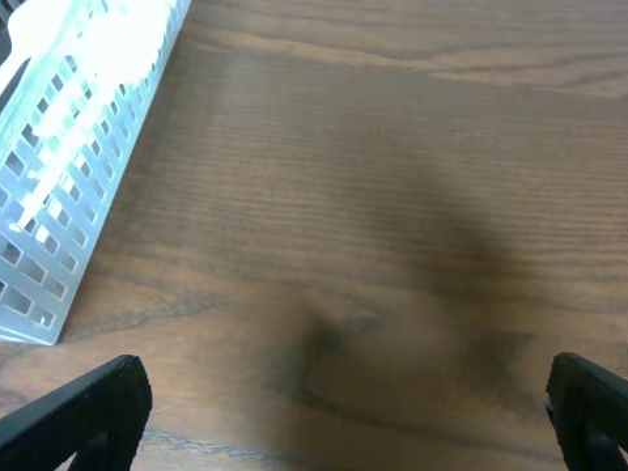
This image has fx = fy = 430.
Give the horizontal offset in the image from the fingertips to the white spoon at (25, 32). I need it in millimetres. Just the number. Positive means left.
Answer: +202
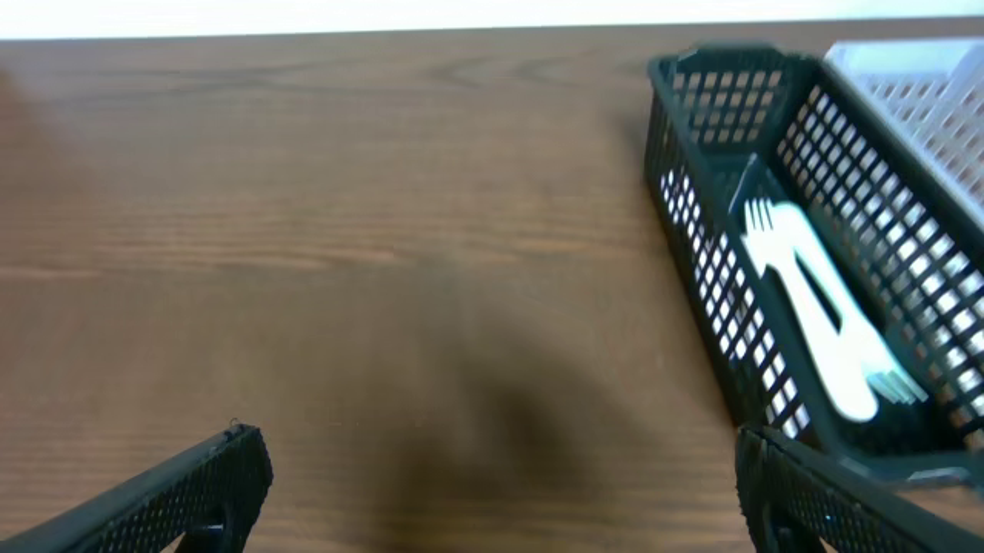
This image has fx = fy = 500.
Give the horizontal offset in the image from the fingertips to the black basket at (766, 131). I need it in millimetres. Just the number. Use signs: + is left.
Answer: -214
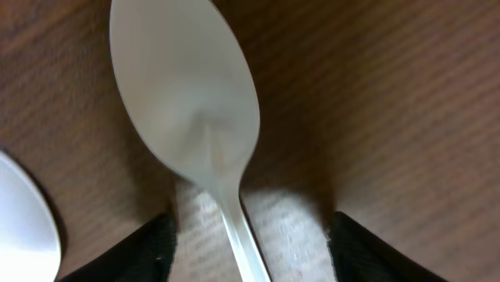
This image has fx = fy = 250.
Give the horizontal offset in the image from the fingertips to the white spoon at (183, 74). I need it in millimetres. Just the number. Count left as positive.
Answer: +20
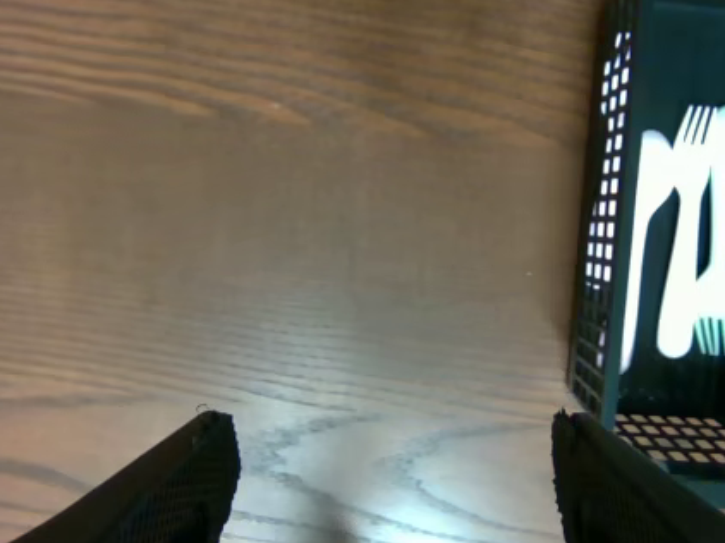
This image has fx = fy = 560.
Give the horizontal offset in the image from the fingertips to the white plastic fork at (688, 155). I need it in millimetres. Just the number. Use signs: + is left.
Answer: -193
